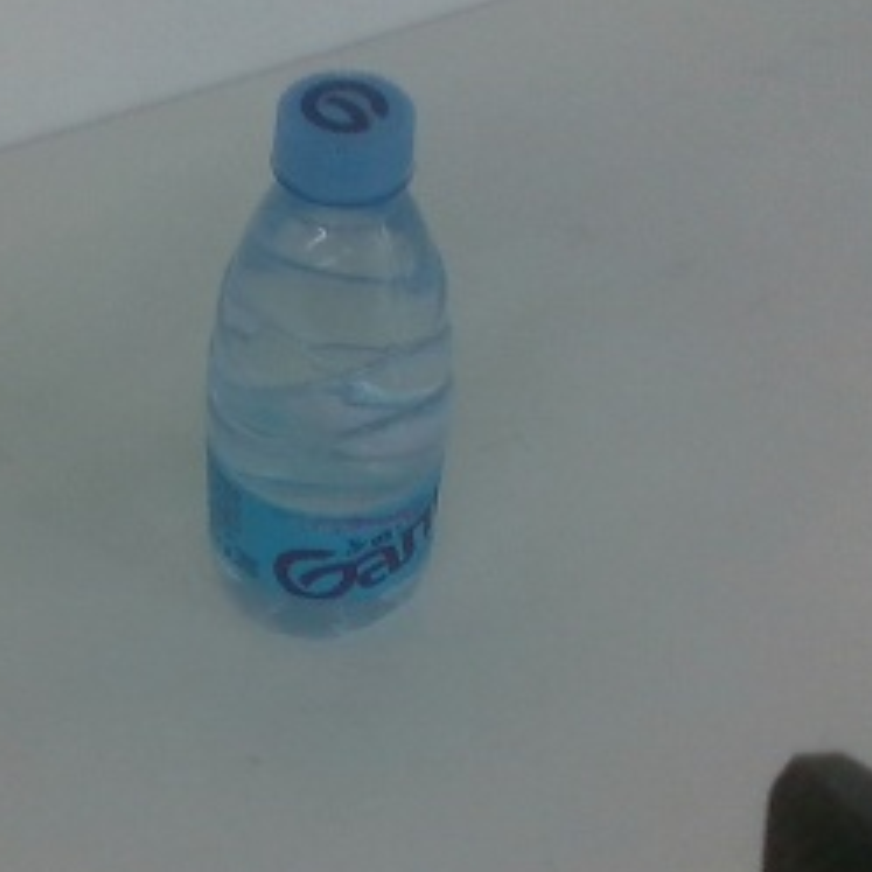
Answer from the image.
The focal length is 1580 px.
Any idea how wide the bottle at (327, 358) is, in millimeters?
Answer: I'd estimate 60 mm.
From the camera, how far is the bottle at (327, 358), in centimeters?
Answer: It's 37.3 cm away.
